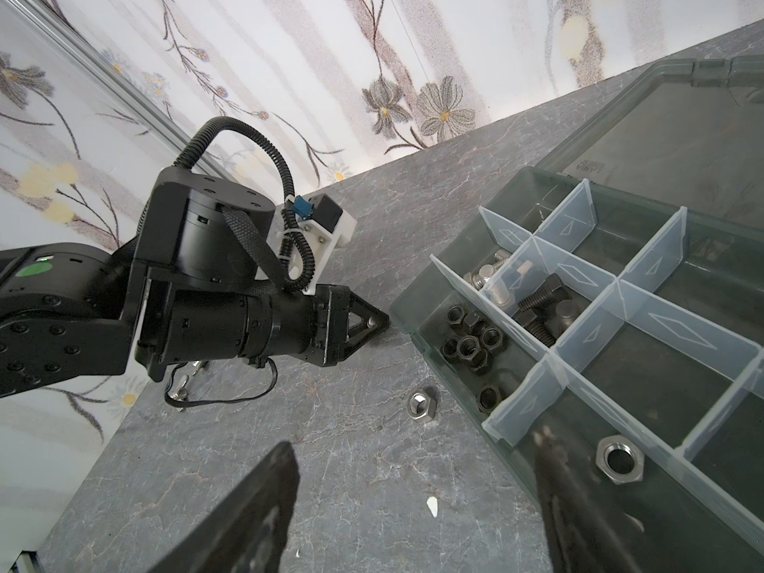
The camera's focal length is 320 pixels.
To tap the shiny silver hexagonal nut at pixel (620, 456) on the edge nearest to the gripper, which edge should the gripper aim for, right or left as seen by the camera? Answer: left
If you numbered the shiny silver hexagonal nut at pixel (620, 456) and the darker nut at pixel (457, 311) from left to right, which would get number 1: the shiny silver hexagonal nut at pixel (620, 456) or the darker nut at pixel (457, 311)? Answer: the darker nut
If the picture loses rows of pixels from its bottom, does the shiny silver hexagonal nut at pixel (620, 456) outlast the darker nut at pixel (457, 311)? Answer: no
Which gripper side, left or right, should face away from the darker nut at pixel (457, 311) for a sideways push, as the camera sees it? Answer: left
